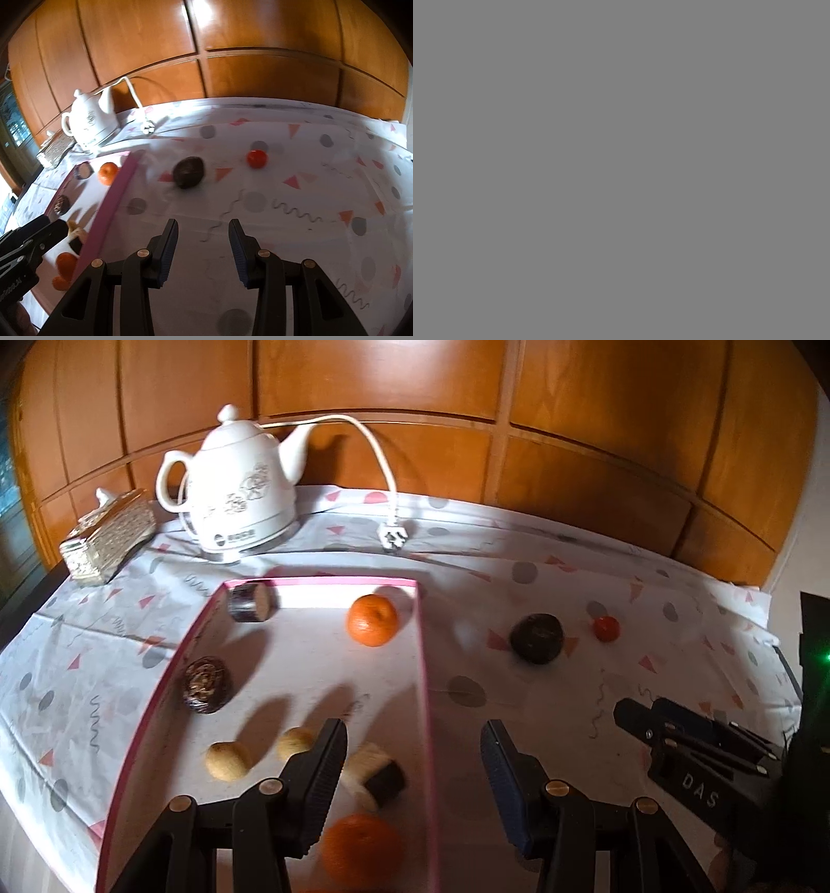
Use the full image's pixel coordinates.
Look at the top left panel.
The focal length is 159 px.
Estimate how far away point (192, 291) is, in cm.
12.2
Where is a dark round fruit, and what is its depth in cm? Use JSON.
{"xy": [188, 172], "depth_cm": 20.4}
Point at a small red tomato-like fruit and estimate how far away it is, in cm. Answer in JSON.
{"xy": [256, 158], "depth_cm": 21.5}
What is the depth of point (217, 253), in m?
0.147
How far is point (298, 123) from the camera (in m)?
0.243
